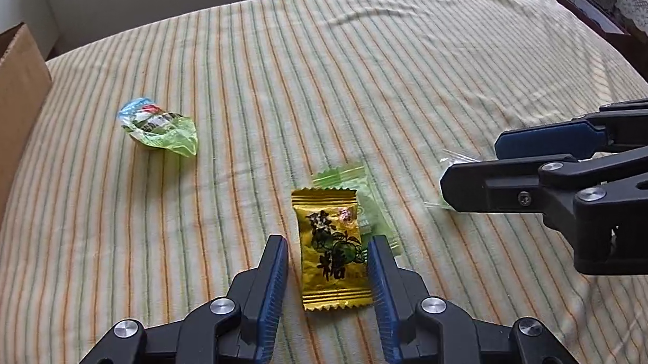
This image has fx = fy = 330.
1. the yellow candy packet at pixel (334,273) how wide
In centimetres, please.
2.3 centimetres
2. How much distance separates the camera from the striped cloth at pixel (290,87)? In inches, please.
7.7 inches
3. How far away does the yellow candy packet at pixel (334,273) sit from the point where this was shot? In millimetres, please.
115 millimetres
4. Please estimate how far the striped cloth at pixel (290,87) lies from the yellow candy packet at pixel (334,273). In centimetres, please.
12.0 centimetres
